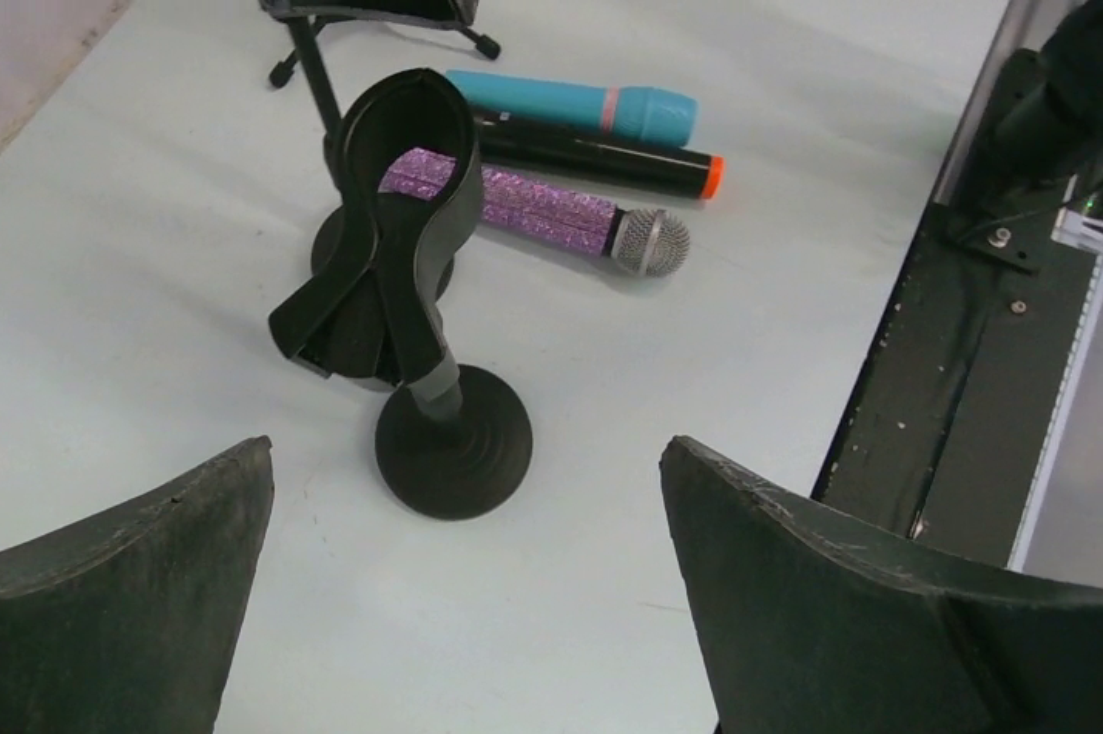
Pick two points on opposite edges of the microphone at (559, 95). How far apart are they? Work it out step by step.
Real span: about 19.8 cm
Edge pixels: (448, 71), (692, 124)
Span in the image = sqrt((692 - 448)^2 + (124 - 71)^2) = 250 px
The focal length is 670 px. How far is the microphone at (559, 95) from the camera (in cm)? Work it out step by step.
Distance = focal length * real span / span in the image = 670 * 19.8 / 250 = 53.1 cm
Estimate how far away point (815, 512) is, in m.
0.098
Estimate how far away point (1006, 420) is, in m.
0.453
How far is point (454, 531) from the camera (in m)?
0.452
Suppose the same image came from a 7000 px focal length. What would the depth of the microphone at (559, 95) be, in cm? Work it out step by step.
Distance = focal length * real span / span in the image = 7000 * 19.8 / 250 = 554.4 cm
